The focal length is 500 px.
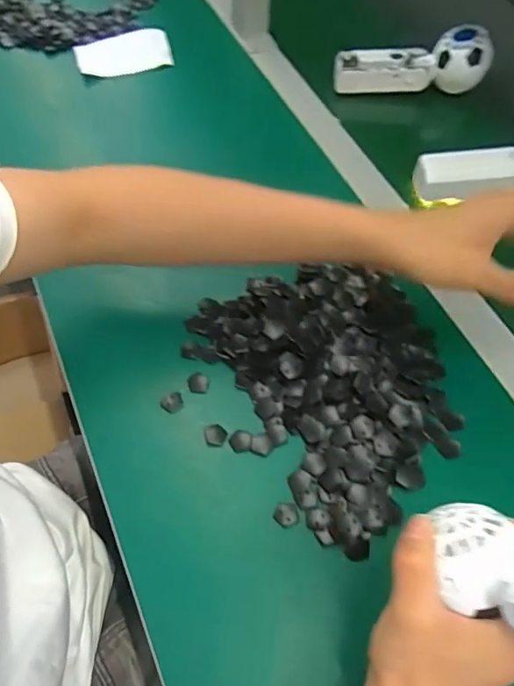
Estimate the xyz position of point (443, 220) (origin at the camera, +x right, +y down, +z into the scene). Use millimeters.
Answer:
(131, -82, 390)

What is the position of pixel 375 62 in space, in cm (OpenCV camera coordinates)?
(13.8, -32.5, 68.8)

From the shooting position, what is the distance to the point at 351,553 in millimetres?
359

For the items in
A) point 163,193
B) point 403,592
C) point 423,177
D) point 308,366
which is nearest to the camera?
point 403,592

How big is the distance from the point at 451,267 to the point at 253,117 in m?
0.398

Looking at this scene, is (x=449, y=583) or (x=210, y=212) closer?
(x=449, y=583)

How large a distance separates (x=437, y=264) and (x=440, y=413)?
0.405ft

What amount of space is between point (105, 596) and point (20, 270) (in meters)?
0.314

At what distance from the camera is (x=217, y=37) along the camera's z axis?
75.1cm

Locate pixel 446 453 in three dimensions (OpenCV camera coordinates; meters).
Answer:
(0.155, 0.094, 0.414)

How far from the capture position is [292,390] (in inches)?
17.04

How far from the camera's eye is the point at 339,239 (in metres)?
0.406

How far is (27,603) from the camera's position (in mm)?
350

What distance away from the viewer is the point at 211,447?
0.407m

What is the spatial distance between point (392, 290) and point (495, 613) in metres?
0.320

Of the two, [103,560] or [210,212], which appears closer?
[210,212]

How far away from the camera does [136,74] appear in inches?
28.31

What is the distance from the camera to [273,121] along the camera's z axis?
2.202 ft

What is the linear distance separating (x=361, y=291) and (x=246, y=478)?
21.8cm

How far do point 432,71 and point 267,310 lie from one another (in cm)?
39.9

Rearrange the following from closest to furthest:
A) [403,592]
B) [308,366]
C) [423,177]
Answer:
1. [403,592]
2. [308,366]
3. [423,177]

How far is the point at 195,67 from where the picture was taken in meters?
0.716

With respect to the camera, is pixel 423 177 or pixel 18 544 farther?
pixel 423 177
